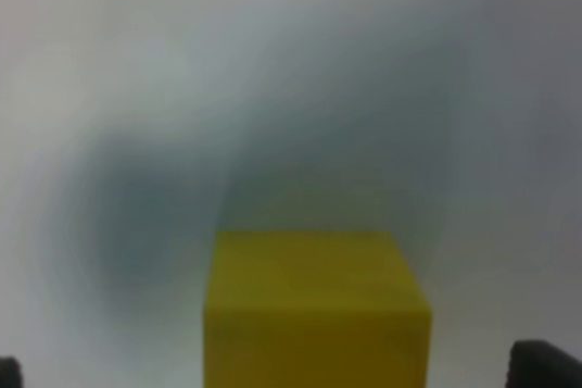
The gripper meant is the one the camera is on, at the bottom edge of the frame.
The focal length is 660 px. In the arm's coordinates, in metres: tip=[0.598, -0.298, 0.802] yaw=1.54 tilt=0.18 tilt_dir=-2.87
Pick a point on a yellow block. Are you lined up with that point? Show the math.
Yellow block: at (316, 343)
Spot straight below the gripper: (250, 379)
Error right in the picture ≈ 0.012 m
Error up in the picture ≈ 0.009 m
Picture right, in the arm's axes = (cos(yaw), sin(yaw)) = (cos(1.54), sin(1.54)) = (0.031, 1.000)
Picture up, in the arm's axes = (-sin(yaw), cos(yaw)) = (-1.000, 0.031)
Move = error right × picture right + error up × picture up = 0.012 × (0.031, 1.000) + 0.009 × (-1.000, 0.031) = (-0.009, 0.012) m
Goal = tip + move = (0.598, -0.298) + (-0.009, 0.012) = (0.589, -0.286) m
Distance to move = √((-0.009)² + 0.012²) = 0.015 m
Lined up (within 0.02 m)? 0.015 < 0.02, so yes
